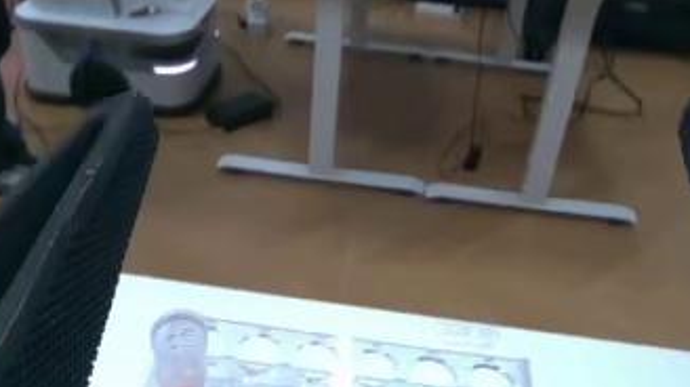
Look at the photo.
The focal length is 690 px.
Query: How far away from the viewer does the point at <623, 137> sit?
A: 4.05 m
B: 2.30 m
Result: B
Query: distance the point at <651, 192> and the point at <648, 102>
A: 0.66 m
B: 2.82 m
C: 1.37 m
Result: A
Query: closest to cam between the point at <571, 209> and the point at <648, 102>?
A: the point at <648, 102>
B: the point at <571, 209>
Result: B
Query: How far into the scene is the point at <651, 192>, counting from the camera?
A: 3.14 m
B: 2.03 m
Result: B
